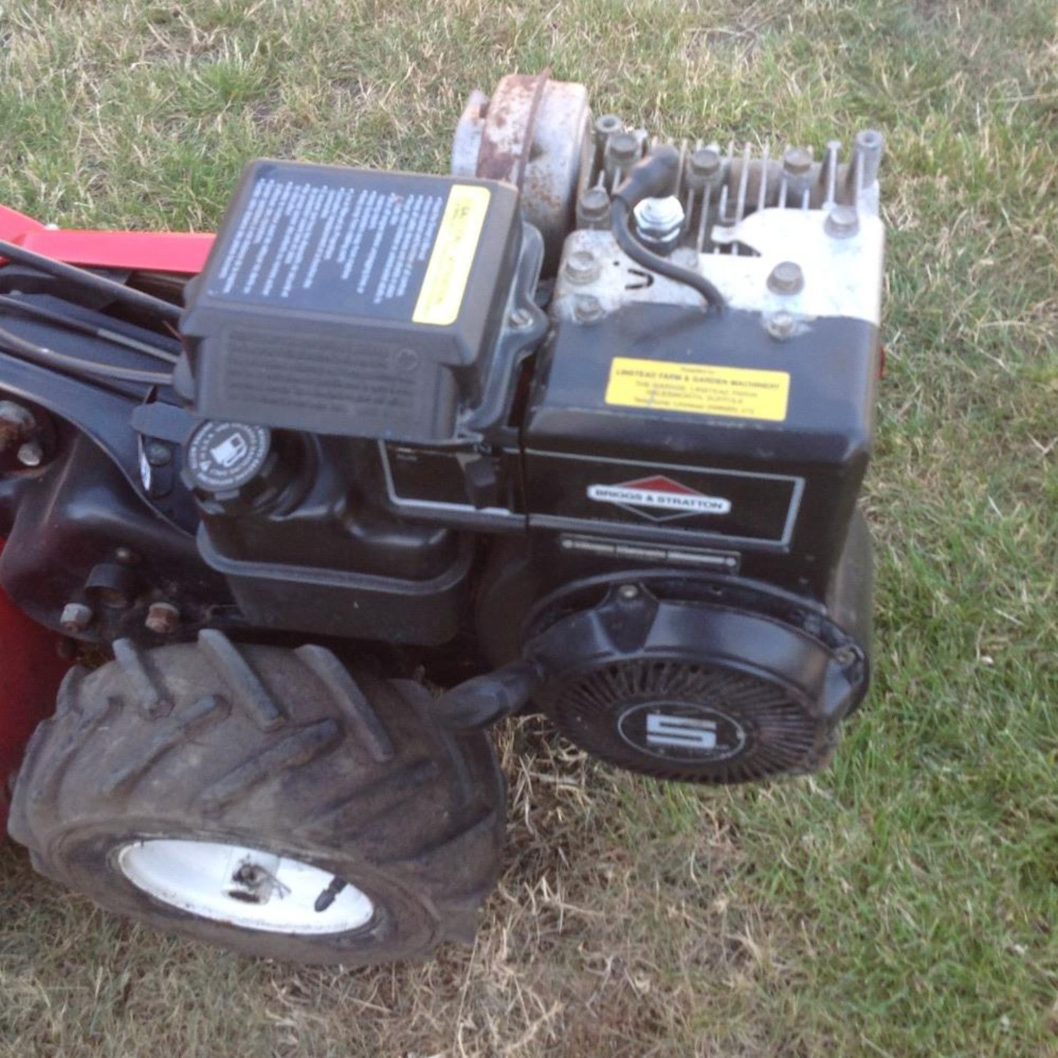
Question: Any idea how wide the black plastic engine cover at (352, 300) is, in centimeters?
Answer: About 17.1 centimeters, judging by the image.

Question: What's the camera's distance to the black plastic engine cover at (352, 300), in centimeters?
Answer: Its depth is about 95.3 centimeters.

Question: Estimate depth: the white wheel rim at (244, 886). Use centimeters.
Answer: Its depth is about 124.2 centimeters.

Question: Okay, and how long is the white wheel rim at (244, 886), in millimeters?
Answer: That's around 169 millimeters.

